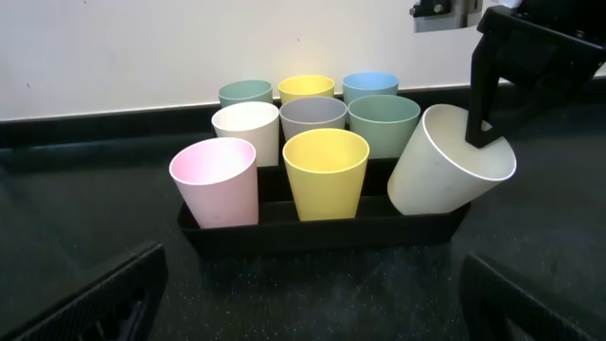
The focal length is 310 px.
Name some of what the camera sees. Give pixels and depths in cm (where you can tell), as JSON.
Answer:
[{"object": "white cup", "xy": [445, 170], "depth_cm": 22.6}, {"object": "yellow cup", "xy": [326, 172]}]

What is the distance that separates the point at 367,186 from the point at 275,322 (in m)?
0.182

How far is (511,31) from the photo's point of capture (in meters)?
0.174

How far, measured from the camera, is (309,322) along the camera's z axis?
0.237 meters

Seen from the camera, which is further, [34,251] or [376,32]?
[376,32]

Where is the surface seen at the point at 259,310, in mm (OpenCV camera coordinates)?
(-30, 113, 250)

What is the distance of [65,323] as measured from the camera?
60 millimetres

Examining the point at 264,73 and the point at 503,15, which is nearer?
the point at 503,15

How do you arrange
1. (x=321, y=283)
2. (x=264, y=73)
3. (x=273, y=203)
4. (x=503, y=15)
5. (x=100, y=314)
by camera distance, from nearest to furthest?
(x=100, y=314)
(x=503, y=15)
(x=321, y=283)
(x=273, y=203)
(x=264, y=73)

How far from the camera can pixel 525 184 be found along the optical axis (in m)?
0.353

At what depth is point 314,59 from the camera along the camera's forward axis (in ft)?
1.637

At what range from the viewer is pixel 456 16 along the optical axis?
0.704 ft

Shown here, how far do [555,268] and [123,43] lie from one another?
62.0cm

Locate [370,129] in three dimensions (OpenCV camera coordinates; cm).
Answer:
(8.5, -4.8, 35.0)

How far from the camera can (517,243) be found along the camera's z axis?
0.930 ft

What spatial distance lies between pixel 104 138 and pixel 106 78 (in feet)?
0.359

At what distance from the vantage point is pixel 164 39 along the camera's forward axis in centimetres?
48.7

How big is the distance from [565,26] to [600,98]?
1.650 ft
